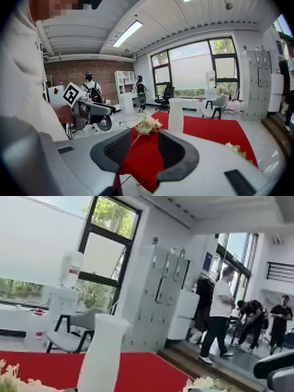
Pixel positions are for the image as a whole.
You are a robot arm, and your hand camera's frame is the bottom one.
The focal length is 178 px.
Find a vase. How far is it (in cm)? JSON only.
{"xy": [104, 366], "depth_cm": 38.9}
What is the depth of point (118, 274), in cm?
344.9
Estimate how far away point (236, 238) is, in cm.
453.3
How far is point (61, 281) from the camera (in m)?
2.272
